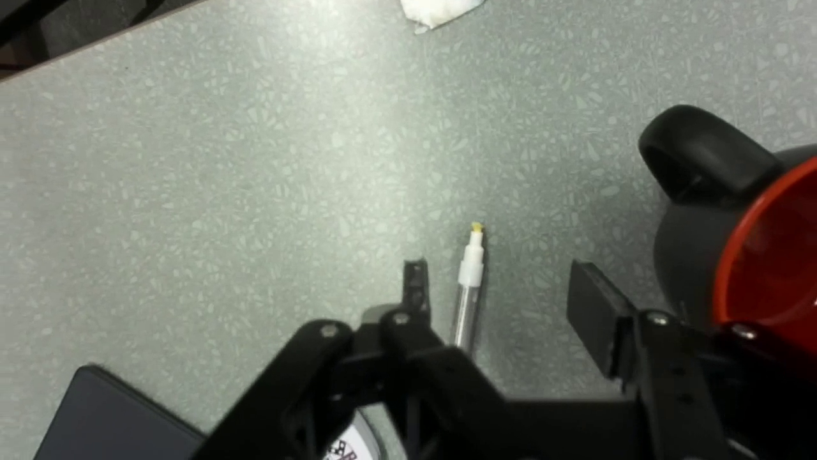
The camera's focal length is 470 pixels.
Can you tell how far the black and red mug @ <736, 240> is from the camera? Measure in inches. 5.3 inches
